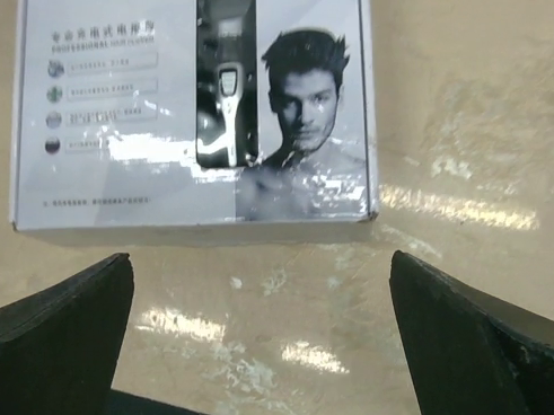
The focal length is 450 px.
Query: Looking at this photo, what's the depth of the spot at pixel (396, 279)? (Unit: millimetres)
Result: About 143 millimetres
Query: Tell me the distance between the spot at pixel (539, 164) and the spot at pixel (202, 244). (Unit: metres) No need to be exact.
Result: About 0.27 metres
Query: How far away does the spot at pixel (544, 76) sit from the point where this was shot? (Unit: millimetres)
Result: About 338 millimetres
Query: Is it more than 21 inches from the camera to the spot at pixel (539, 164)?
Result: No
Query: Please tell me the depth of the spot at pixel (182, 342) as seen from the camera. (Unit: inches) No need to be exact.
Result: About 14 inches
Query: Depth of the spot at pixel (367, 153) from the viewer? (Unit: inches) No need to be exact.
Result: About 12 inches
